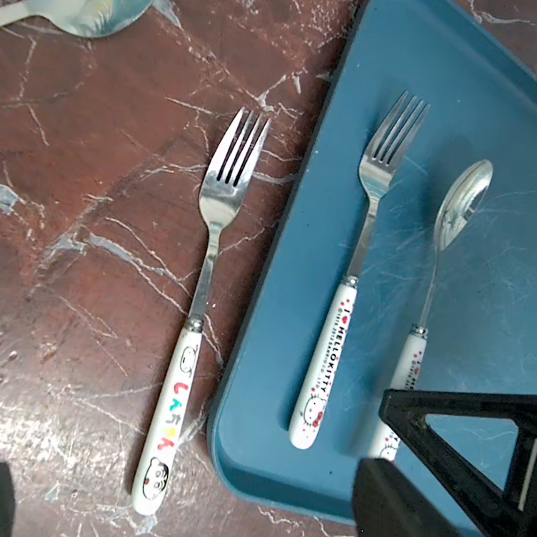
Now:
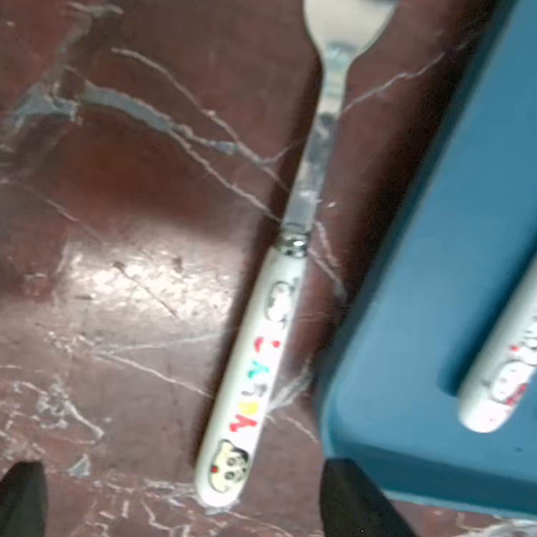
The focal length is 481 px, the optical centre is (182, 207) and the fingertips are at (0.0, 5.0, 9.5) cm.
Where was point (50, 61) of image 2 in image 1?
[73, 221]
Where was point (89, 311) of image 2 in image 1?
[75, 369]
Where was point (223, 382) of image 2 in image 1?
[154, 417]
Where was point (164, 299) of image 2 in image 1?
[121, 361]
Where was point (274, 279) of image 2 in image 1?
[185, 346]
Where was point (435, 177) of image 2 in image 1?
[263, 288]
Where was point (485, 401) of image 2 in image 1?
[302, 425]
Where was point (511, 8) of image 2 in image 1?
[289, 210]
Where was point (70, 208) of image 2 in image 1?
[72, 303]
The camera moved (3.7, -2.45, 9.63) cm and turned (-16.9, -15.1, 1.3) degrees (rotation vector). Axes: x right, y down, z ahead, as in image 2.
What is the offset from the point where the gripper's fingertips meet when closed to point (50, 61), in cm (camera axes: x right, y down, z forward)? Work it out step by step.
In image 1: (73, 221)
Lens distortion: small
With the camera's turn undone = (73, 221) rotated by (16.9, 15.1, -1.3) degrees = (200, 78)
Shift in x = 200 - 50 = 150 px
Pixels from centre = 200 - 182 = 18 px
Depth = (focal length · move right - pixels from centre · move ahead) / shift = (481 · 3.7 - 18 · 9.63) / 150 = (1779.7 - 173.34) / 150 = 1606.36 / 150 = 10.7 cm
Right of the camera ≈ -2.9 cm
Down from the camera ≈ -3.1 cm
From the fingertips = (right, down, depth) - fingertips = (-2.9, -3.1, 10.7) - (0.0, 5.0, 9.5) = (-2.9, -8.1, 1.2) cm
Would closing now pinch that exact spot? no
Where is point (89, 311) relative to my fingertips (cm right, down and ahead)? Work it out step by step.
In image 1: (75, 369)
Lens distortion: small
With the camera's turn undone = (75, 369) rotated by (16.9, 15.1, -1.3) degrees = (208, 220)
Shift in x = 208 - 89 = 119 px
Pixels from centre = 208 - 182 = 26 px
Depth = (focal length · move right - pixels from centre · move ahead) / shift = (481 · 3.7 - 26 · 9.63) / 119 = (1779.7 - 250.38) / 119 = 1529.32 / 119 = 12.9 cm
Right of the camera ≈ -2.5 cm
Down from the camera ≈ 2.6 cm
From the fingertips = (right, down, depth) - fingertips = (-2.5, 2.6, 12.9) - (0.0, 5.0, 9.5) = (-2.5, -2.4, 3.4) cm
Would closing now pinch that exact spot? no
